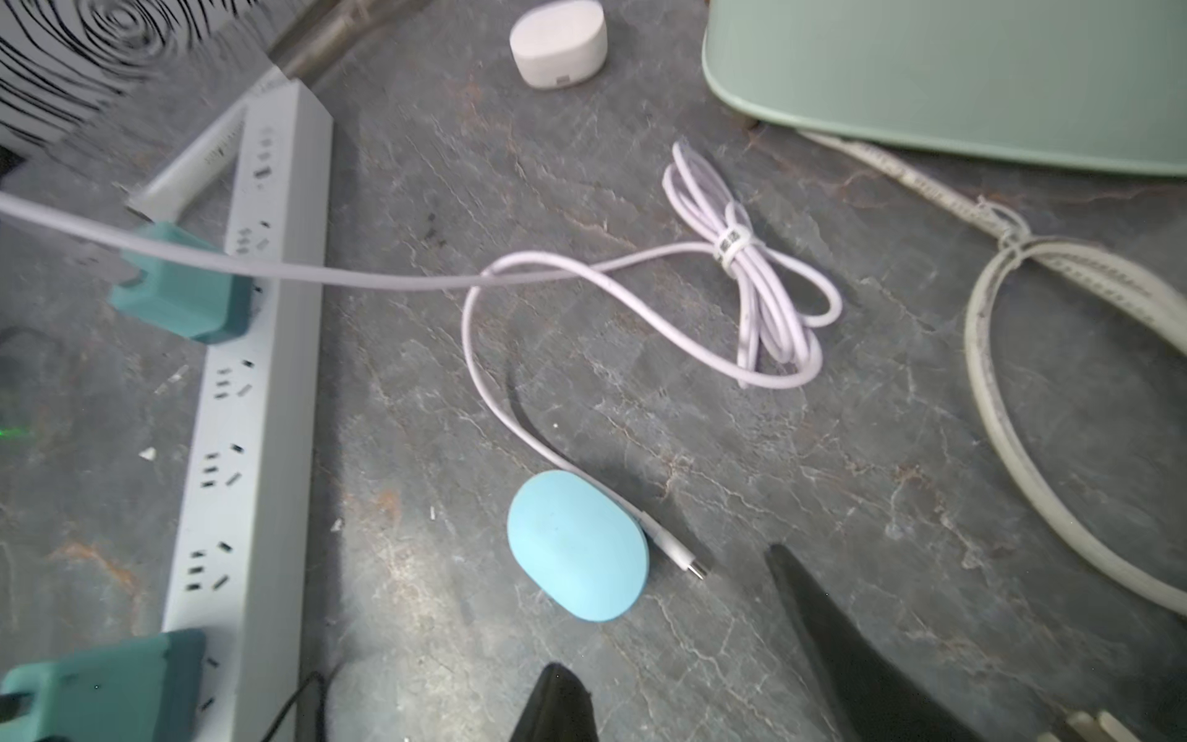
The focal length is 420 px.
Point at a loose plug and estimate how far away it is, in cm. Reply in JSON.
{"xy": [693, 566], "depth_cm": 16.8}
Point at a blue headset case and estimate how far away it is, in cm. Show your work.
Position in the image: (575, 546)
Endpoints: (515, 496), (639, 595)
Size in the image = √((639 - 515)² + (595 - 496)²) = 159 px
Real size ≈ 5.5 cm
Distance = focal length × real size / size in the image = 420 × 5.5 / 159 = 14.5 cm
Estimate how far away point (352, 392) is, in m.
0.181
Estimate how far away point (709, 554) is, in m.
0.176
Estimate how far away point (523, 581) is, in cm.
17.4
